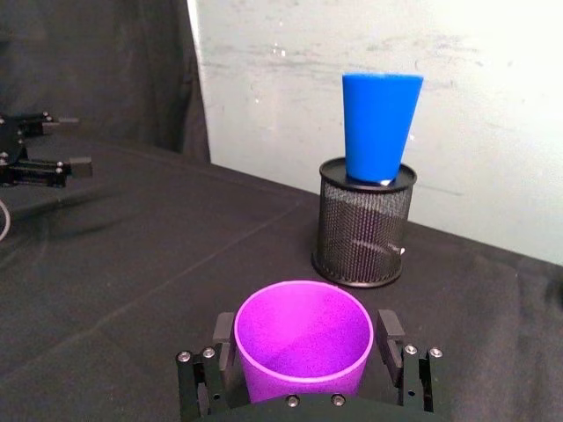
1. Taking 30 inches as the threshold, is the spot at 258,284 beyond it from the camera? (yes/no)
no
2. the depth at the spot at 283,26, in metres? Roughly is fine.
around 0.76 metres
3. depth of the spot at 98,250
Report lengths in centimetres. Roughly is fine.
around 36 centimetres
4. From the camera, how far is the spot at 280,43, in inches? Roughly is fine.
around 31 inches
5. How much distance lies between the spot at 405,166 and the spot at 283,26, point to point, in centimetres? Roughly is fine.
around 59 centimetres
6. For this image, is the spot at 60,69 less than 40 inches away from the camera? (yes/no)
yes
